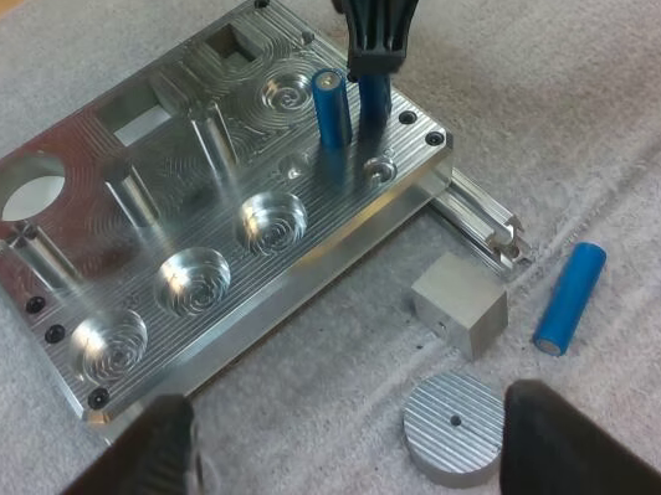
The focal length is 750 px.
Suppose a light puff of air blows the blue cylinder seen at (582, 271) slightly toward the camera's left. Do the blue cylinder seen at (582, 271) and the grey ribbed disc end up closer together or further apart? -> closer together
To make space for a caption beside the grey ribbed disc, away from the blue cylinder seen at (582, 271), should the image be padded on the right or left edge? -> left
Scanning the photo from top to bottom, do you reach the grey ribbed disc after the blue cylinder seen at (582, 271)? -> yes
